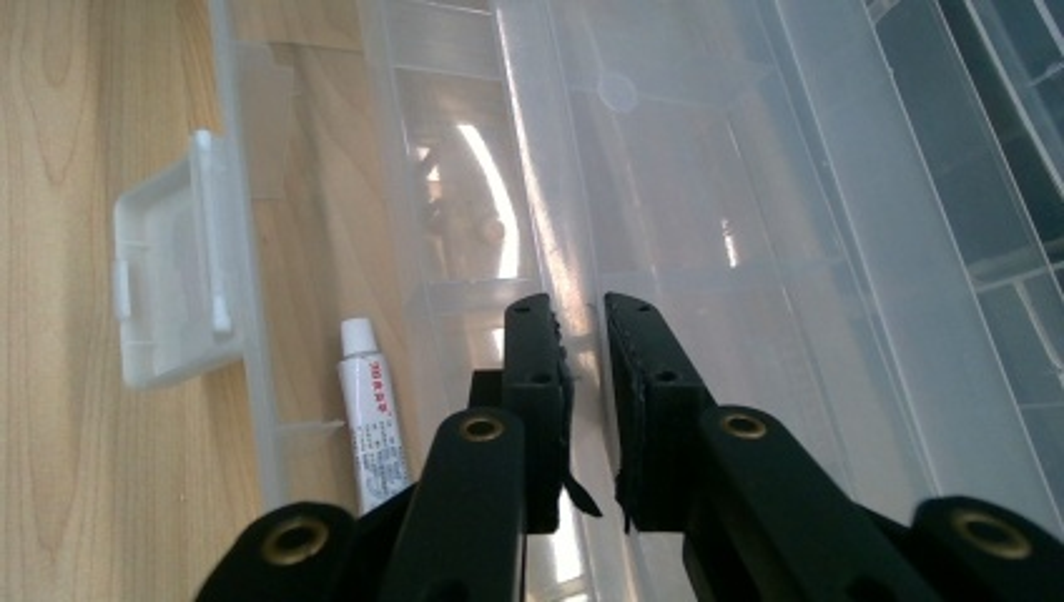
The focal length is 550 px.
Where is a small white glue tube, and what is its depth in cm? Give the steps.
Location: (382, 475)
Opposite edges: (351, 417), (395, 410)
Size in the image = √((395 − 351)² + (417 − 410)²) = 45 px
True size ≈ 1.8 cm
Distance from the camera = focal length × true size / size in the image = 550 × 1.8 / 45 = 22.0 cm
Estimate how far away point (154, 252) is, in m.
0.18
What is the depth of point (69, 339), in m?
0.21
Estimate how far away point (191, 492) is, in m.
0.21
